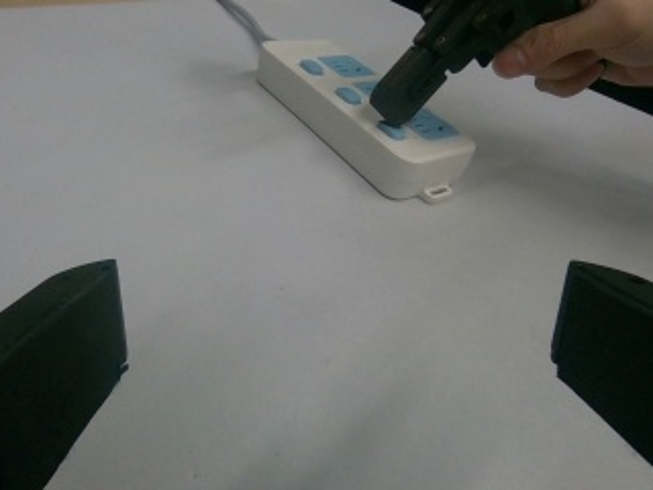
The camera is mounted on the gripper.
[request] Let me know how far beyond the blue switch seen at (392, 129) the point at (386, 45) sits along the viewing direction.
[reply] 19.4 centimetres
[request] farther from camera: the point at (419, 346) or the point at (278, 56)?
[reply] the point at (278, 56)
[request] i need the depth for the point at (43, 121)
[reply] 24.4 centimetres
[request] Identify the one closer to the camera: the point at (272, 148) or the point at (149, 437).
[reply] the point at (149, 437)
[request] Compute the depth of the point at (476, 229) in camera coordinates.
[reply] 27.0 centimetres
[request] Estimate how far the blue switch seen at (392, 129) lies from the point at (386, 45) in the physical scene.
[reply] 23.9 centimetres
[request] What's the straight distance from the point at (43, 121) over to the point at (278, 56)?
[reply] 16.1 centimetres
